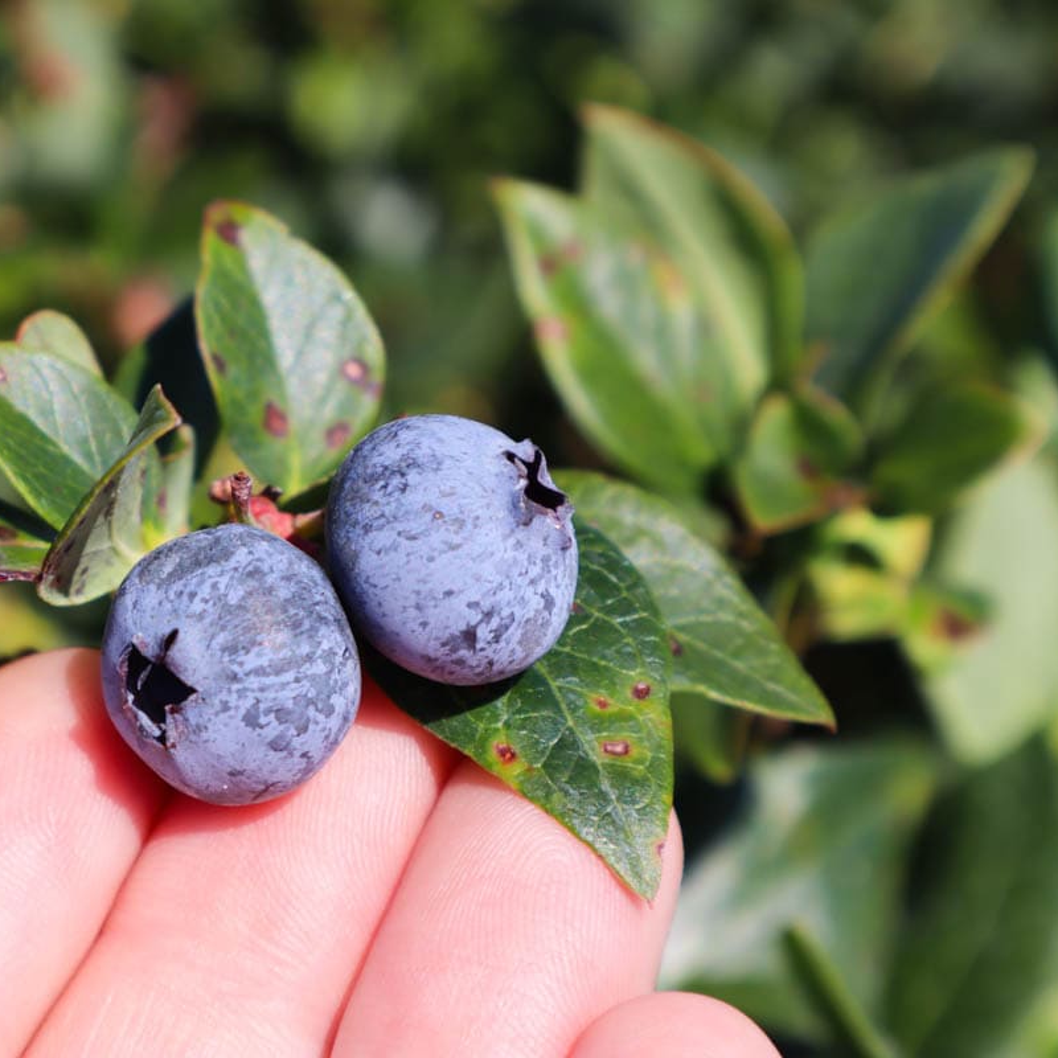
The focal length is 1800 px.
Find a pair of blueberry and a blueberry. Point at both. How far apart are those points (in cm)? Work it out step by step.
Pair of blueberry: at (287, 635), depth ≈ 10.7 cm
Blueberry: at (229, 665), depth ≈ 10.7 cm
Gap in the image plane ≈ 0.4 cm
Depth gap = 10.7 − 10.7 = 0.0 cm
Distance = √(gap in the image plane² + depth gap²) = √(0.4² + 0.0²) = 0.4 cm
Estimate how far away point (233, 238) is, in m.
0.125
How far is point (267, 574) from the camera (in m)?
0.108
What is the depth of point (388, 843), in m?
0.130
